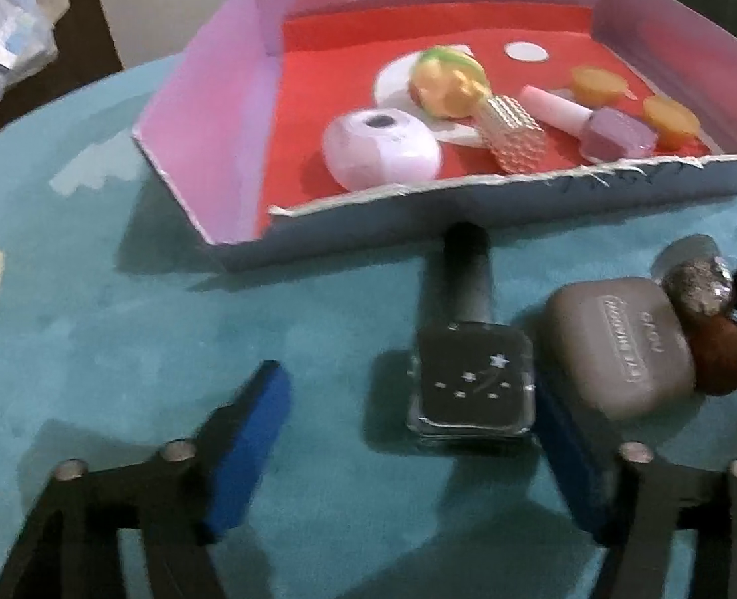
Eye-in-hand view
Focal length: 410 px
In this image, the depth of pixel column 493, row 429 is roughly 0.098 meters.
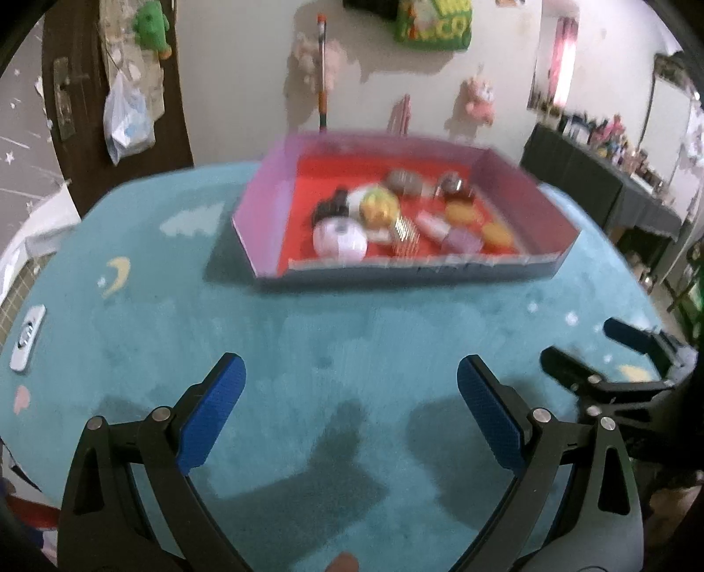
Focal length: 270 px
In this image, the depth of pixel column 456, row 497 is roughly 0.113 meters.
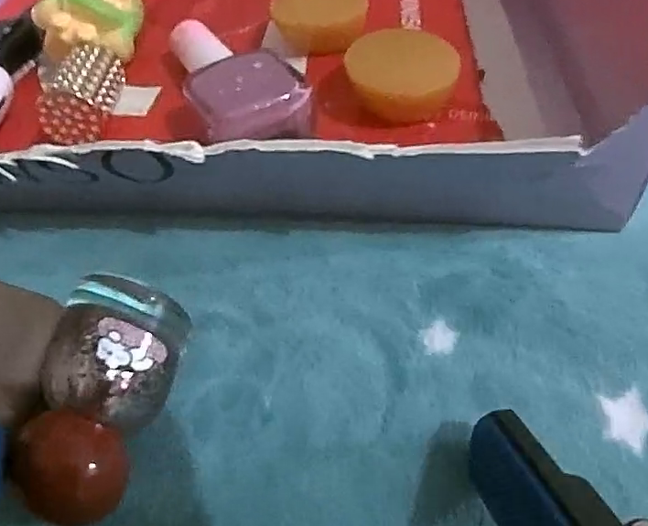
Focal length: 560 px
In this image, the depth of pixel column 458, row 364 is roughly 0.132 meters.
